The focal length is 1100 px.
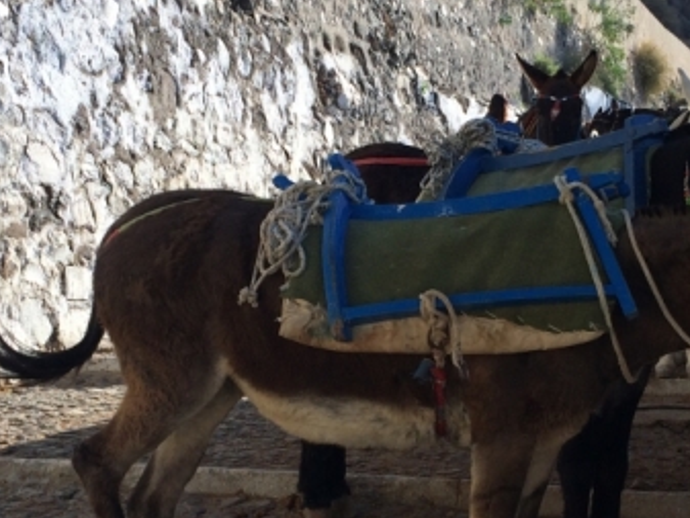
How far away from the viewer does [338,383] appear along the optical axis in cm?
327

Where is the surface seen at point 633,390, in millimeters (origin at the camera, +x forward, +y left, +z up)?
(3757, -1008, -457)

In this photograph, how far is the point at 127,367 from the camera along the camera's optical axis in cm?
363

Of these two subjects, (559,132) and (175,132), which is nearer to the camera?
(559,132)

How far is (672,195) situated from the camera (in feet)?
10.1

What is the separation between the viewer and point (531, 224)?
9.63 ft

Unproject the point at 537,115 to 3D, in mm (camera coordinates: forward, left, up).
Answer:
(5067, -892, 659)

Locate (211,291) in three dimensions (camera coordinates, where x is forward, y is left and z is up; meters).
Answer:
(3.47, 0.41, -0.11)

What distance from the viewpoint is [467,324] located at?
2913 mm

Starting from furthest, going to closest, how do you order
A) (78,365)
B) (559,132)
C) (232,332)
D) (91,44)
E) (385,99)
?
(385,99) > (91,44) > (559,132) > (78,365) > (232,332)

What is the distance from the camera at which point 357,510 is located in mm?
4851

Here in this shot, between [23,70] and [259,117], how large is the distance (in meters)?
3.14

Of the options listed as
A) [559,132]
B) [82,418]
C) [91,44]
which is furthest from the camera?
[91,44]

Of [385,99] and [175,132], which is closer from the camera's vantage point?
[175,132]

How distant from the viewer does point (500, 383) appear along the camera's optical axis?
9.65 ft

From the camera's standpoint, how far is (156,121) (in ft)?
29.9

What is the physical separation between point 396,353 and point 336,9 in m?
9.64

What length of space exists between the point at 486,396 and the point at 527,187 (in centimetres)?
60

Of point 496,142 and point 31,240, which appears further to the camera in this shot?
point 31,240

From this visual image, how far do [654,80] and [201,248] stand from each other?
60.1 feet

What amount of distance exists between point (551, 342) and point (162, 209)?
1.52 meters

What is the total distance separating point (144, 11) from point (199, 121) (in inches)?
42.0

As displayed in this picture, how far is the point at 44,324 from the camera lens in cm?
781
